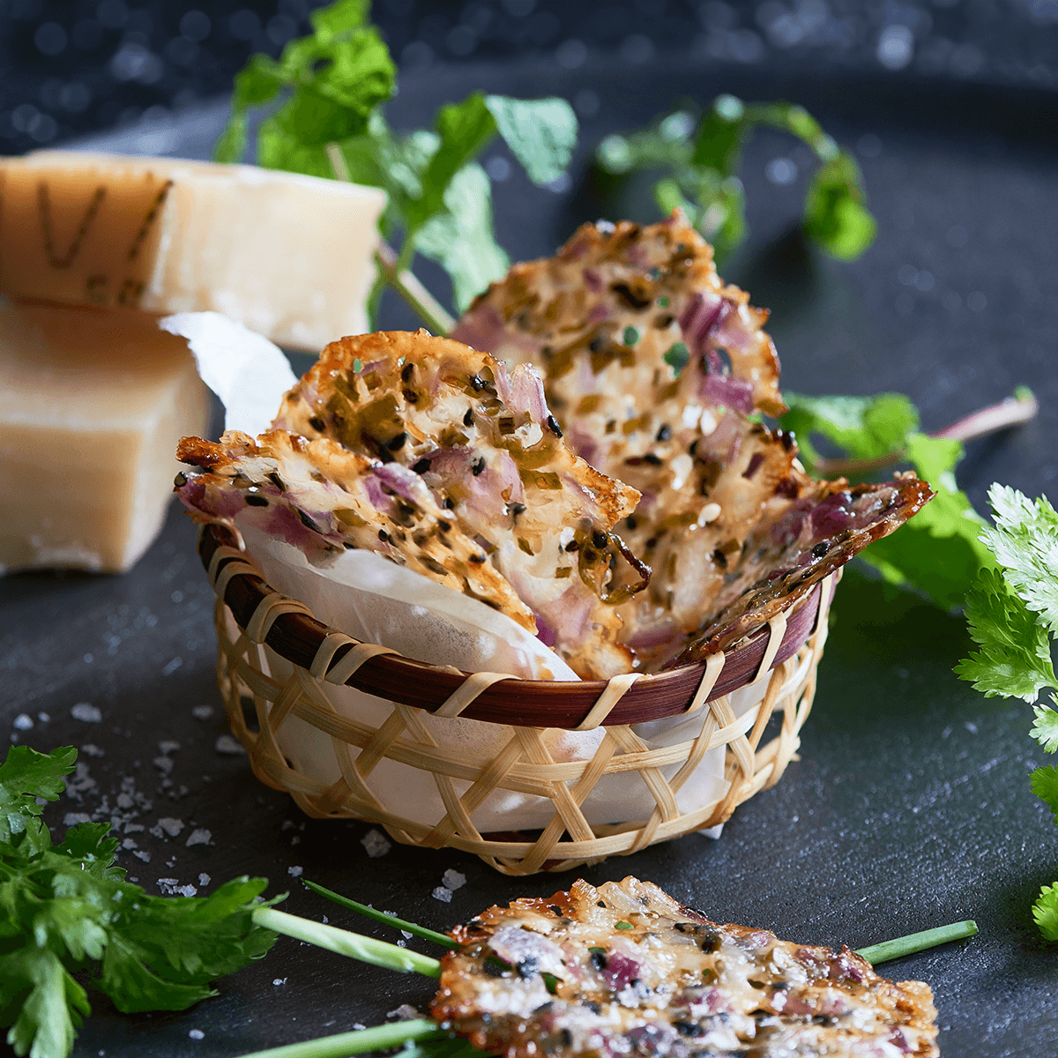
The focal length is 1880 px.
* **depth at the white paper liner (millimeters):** 331
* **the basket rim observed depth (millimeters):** 318
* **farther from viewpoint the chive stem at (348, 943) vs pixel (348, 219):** pixel (348, 219)
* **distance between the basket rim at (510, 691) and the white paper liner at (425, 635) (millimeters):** 22
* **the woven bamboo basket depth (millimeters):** 320
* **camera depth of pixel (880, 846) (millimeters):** 366
